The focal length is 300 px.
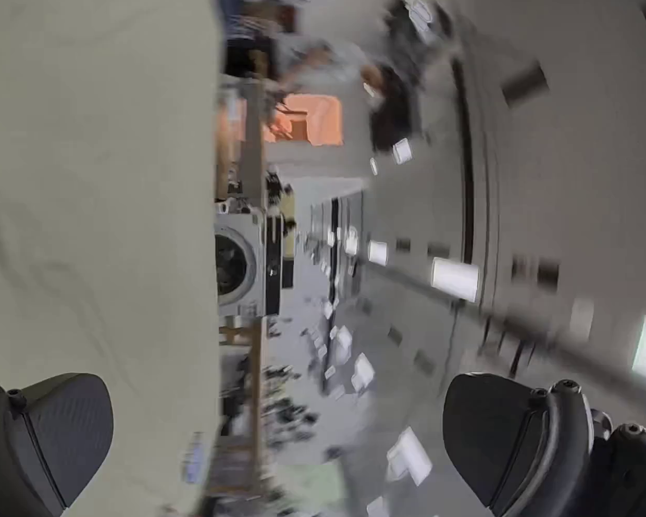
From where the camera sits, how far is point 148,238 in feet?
1.422

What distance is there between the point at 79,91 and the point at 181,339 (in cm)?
63.8

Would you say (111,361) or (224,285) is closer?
(111,361)

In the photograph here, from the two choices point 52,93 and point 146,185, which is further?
point 146,185

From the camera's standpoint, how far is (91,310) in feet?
0.887

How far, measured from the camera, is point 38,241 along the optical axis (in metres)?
0.172

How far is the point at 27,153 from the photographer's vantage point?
0.142 m

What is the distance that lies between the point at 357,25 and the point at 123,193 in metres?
6.346

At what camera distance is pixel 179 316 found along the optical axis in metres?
0.667

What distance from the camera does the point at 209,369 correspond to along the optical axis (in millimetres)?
1150

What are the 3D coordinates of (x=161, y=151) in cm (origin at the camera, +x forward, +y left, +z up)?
(45.2, 28.6, 19.0)

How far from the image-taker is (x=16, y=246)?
0.144 meters

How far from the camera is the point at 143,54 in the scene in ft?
0.988

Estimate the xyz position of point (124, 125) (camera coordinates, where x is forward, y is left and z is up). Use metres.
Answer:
(0.299, 0.255, 0.172)

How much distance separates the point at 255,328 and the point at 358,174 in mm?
5568

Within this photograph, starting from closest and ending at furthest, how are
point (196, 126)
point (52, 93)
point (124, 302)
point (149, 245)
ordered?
1. point (52, 93)
2. point (124, 302)
3. point (149, 245)
4. point (196, 126)

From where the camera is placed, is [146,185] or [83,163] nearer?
[83,163]

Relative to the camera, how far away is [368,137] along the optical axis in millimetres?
6469

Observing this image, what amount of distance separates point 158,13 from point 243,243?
131.6cm

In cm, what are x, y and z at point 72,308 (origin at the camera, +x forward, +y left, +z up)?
(23.1, 25.7, -6.0)

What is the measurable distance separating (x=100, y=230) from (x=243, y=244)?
1.307 m

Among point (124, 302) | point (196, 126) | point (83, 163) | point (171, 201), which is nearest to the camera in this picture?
point (83, 163)

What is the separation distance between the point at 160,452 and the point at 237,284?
1.156 metres
